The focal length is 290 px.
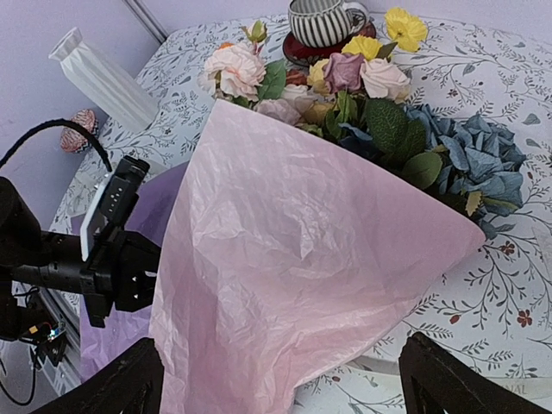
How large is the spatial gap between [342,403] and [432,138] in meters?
0.26

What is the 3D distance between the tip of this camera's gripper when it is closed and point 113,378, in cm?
5.6

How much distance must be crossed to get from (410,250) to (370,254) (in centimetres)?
3.0

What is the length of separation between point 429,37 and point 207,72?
1.180 ft

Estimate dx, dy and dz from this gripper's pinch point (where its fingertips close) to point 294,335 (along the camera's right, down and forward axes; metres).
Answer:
(0.013, 0.055, 0.132)

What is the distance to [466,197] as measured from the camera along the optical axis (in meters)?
0.20

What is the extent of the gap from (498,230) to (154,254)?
34.1cm

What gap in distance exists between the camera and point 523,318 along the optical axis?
205mm

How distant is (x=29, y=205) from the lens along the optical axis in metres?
0.54

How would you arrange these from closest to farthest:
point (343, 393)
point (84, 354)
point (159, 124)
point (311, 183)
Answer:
1. point (311, 183)
2. point (343, 393)
3. point (84, 354)
4. point (159, 124)

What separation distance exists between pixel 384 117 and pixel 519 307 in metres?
0.23

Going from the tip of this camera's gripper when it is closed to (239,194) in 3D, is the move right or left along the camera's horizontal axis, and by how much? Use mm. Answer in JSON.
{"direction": "left", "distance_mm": 28}

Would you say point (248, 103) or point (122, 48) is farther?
point (122, 48)

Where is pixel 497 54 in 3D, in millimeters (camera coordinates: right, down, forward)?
(339, -232, 323)

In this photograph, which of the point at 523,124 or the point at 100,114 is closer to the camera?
the point at 523,124

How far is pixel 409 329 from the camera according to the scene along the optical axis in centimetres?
24.8

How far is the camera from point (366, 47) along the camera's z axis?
0.32 metres

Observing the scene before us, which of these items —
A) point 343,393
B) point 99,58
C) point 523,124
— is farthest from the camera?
point 99,58

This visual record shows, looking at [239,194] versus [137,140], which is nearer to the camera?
[239,194]

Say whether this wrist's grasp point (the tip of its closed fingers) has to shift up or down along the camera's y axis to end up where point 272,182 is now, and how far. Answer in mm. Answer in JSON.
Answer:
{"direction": "up", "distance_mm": 68}

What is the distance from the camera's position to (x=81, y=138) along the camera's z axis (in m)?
0.56

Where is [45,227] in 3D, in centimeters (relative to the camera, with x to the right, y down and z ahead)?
(-59.3, 5.6, 58.8)

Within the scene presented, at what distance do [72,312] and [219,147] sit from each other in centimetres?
45.3

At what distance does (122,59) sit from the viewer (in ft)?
2.17

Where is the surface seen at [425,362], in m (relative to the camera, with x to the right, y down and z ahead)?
(0.048, 0.050, 0.077)

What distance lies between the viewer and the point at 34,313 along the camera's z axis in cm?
40.7

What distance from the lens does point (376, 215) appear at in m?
0.19
